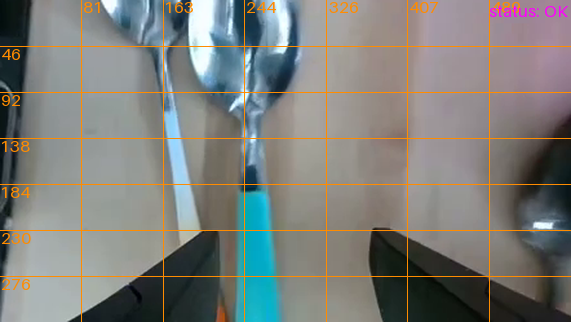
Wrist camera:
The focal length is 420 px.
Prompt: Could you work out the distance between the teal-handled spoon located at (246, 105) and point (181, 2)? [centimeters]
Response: 4.0

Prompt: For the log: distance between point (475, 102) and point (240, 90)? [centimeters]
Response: 8.8

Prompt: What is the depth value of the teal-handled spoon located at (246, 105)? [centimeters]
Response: 14.1

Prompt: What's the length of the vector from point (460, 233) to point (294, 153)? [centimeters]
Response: 6.9

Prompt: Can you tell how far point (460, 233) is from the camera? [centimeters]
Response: 15.8

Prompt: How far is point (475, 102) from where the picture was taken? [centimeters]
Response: 16.1

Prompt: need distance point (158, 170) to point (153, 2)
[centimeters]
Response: 5.6

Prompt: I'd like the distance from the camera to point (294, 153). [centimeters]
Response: 15.2

